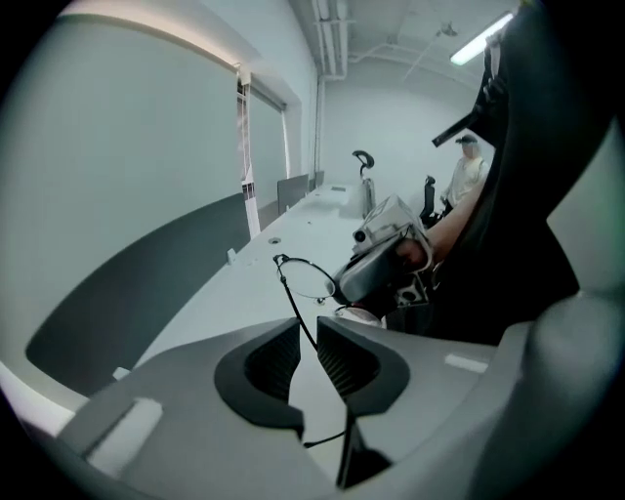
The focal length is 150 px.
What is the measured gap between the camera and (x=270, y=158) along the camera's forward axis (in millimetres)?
1178

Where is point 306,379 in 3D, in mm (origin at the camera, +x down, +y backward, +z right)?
(280, -250, -8)

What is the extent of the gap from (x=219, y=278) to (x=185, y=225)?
231mm

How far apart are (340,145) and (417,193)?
5.071 feet

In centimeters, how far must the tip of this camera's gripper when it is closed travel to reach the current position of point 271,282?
41.7

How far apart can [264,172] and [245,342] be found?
4.364 ft

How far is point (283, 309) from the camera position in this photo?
408mm

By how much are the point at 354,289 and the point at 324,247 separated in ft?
1.917

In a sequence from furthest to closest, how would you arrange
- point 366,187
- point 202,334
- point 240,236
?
point 366,187 → point 240,236 → point 202,334

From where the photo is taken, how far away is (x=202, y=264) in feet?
1.426

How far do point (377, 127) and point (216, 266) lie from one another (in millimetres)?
2703

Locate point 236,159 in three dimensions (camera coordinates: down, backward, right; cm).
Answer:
(-46.7, -66.4, -38.6)

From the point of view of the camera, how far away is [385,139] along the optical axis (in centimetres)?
184.2

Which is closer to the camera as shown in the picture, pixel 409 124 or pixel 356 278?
pixel 356 278

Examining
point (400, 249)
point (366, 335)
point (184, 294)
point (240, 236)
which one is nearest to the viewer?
point (366, 335)

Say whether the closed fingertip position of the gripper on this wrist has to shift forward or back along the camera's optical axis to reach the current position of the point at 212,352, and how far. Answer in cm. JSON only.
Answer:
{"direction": "back", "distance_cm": 5.6}

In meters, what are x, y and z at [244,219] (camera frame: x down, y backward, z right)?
(-0.128, -0.623, -0.293)

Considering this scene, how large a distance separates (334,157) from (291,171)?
3.392 ft

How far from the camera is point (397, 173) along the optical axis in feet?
6.745

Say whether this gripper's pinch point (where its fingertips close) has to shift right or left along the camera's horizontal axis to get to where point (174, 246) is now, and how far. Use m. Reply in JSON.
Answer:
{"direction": "left", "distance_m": 0.381}

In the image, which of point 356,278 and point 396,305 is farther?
point 396,305

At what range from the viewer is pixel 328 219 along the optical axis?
1022 mm

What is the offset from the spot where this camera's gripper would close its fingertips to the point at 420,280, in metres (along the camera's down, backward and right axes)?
(-0.011, -0.052, 0.135)

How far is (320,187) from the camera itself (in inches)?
83.55

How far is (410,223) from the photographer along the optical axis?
0.160 metres

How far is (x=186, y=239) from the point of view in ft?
1.177

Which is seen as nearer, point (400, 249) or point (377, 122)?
point (400, 249)
